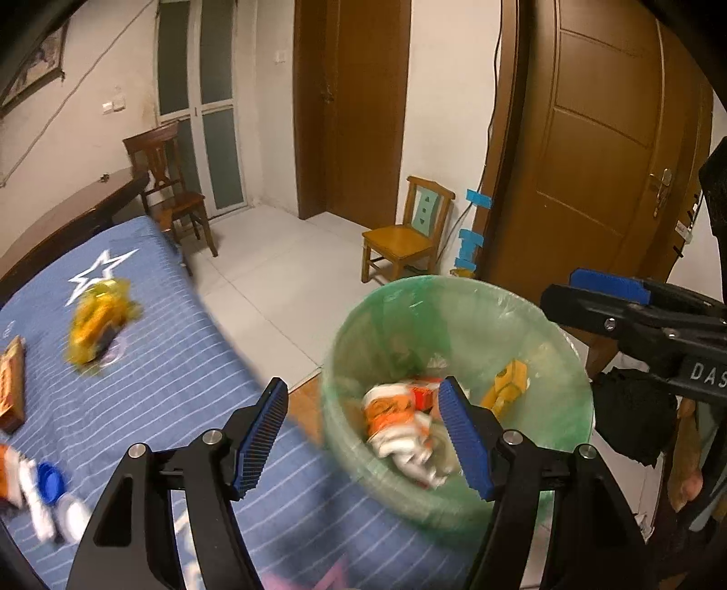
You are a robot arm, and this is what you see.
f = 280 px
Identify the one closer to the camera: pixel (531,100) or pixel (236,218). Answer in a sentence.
Of pixel (531,100) and pixel (236,218), the camera is closer to pixel (531,100).
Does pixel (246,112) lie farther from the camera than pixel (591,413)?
yes
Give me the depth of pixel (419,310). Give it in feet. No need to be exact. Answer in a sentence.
The image puts pixel (419,310) at a depth of 1ft.
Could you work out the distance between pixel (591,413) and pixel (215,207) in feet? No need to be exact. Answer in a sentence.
A straight line from pixel (591,413) to pixel (215,207) would be 8ft long.
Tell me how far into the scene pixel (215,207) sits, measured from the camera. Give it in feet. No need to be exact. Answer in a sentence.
Looking through the camera, pixel (215,207) is about 7ft away.
